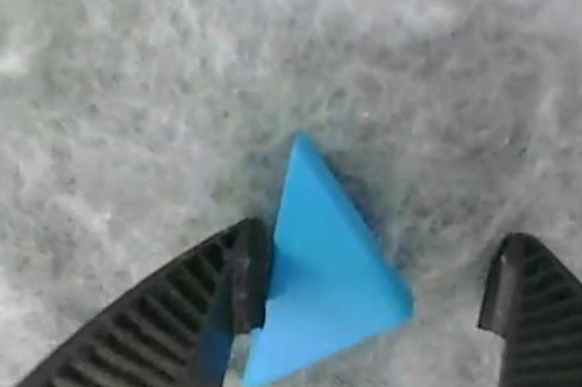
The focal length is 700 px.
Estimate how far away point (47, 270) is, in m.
0.122
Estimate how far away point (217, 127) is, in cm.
11.3
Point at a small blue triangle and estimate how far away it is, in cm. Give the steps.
Pixel: (323, 264)
Opposite edges: (273, 261), (408, 289)
Span in pixels = √((408 - 273)² + (289 - 261)²) = 138 px
Actual span ≈ 2.2 cm
Distance from the camera = focal length · actual span / span in pixels = 700 · 2.2 / 138 = 11.2 cm
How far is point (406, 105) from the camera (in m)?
0.111
